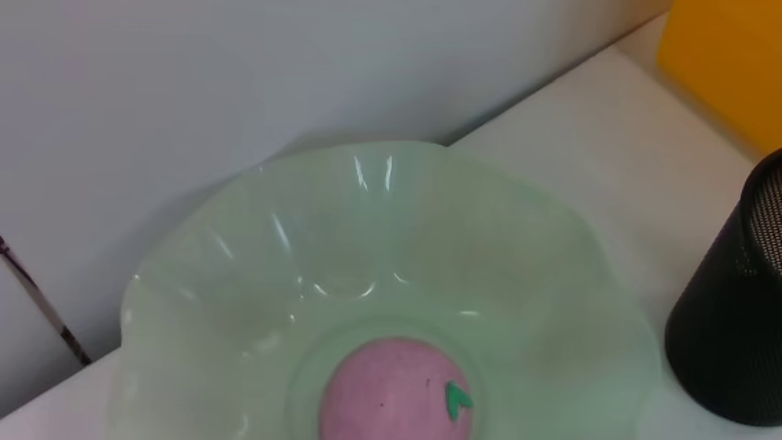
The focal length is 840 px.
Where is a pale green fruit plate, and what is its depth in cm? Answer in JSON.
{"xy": [326, 251], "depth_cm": 40.0}
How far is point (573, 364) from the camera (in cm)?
37.4
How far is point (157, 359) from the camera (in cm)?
35.5
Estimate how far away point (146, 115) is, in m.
0.324
